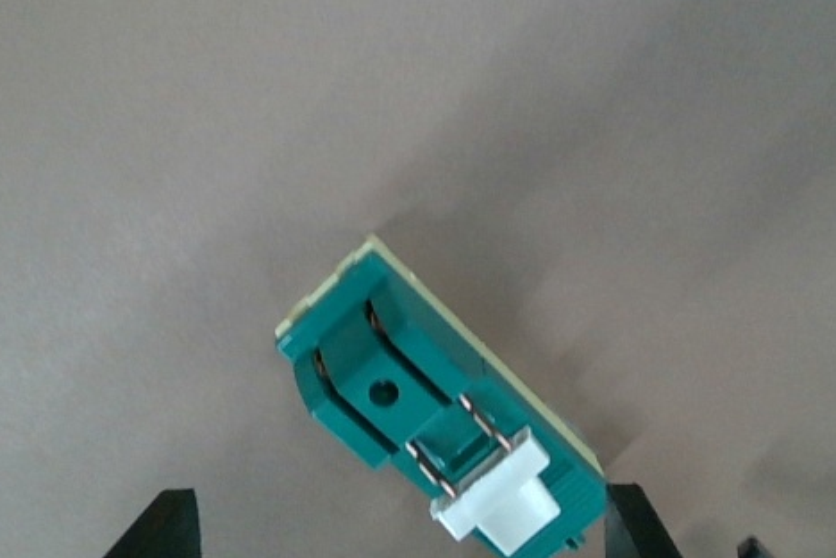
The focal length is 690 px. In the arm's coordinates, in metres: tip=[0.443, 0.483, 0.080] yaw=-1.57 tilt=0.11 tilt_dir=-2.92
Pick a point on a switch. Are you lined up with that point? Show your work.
Switch: at (409, 369)
Where the gripper would land: (407, 426)
Offset right in the image ≈ 0.002 m
Offset up in the image ≈ 0.017 m
Image right, in the arm's axes = (cos(yaw), sin(yaw)) = (cos(-1.57), sin(-1.57)) = (0.001, -1.000)
Image up, in the arm's axes = (-sin(yaw), cos(yaw)) = (1.000, 0.001)
Move = offset right * image right + offset up * image up = 0.002 * (0.001, -1.000) + 0.017 * (1.000, 0.001) = (0.017, -0.002) m
New position = tip + move = (0.443, 0.483) + (0.017, -0.002) = (0.460, 0.481) m
Length of the move = sqrt(0.017^2 + (-0.002)^2) = 0.017 m
Lined up (within 0.02 m)? 0.017 < 0.02, so yes
